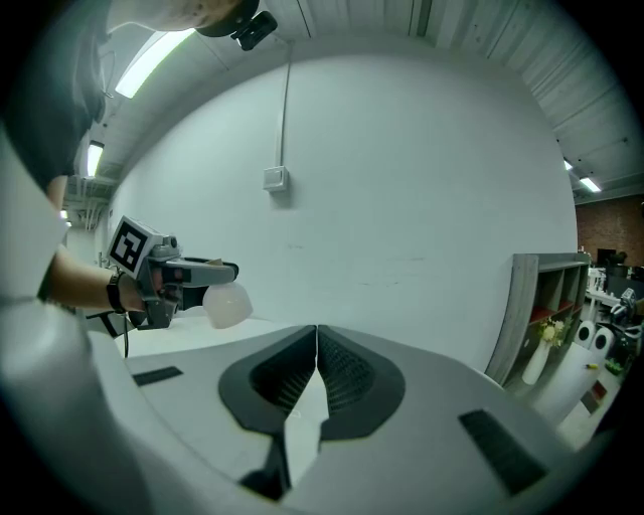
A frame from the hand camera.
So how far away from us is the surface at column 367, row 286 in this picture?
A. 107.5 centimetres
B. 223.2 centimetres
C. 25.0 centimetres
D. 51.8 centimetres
D
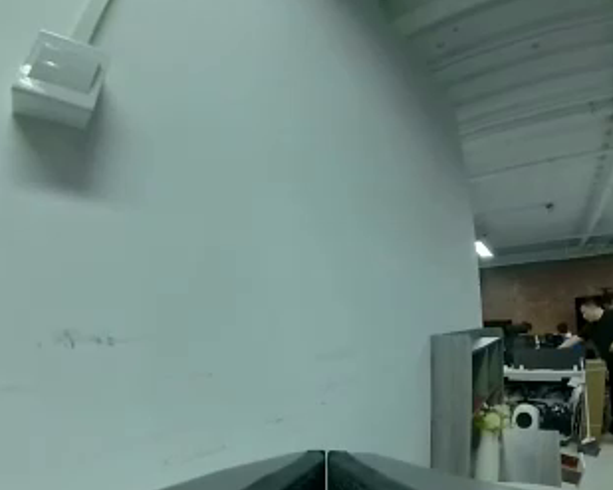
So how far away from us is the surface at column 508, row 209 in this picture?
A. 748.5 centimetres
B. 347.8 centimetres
B
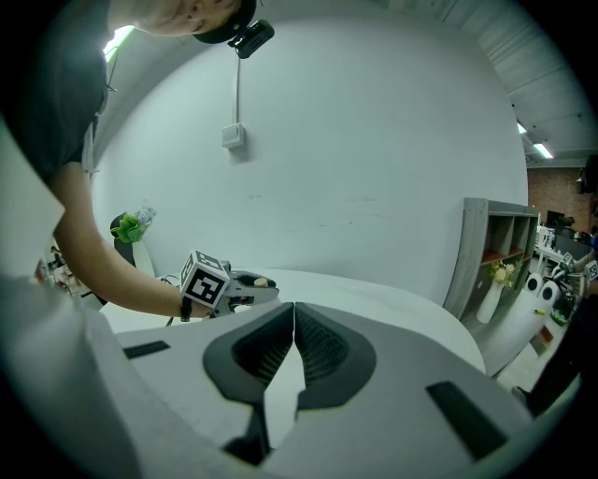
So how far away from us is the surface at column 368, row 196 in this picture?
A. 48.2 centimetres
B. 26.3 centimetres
A
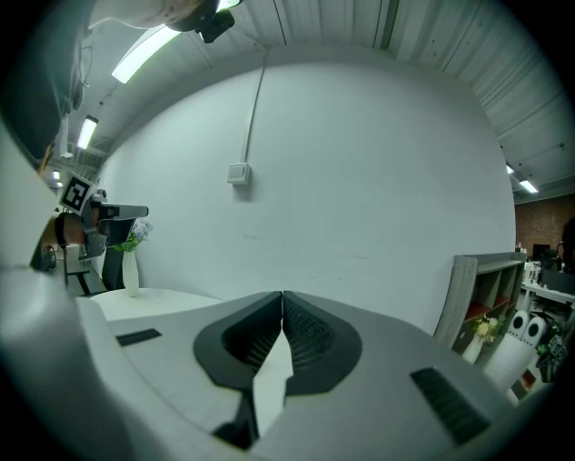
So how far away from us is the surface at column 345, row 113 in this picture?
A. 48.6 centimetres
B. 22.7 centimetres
A
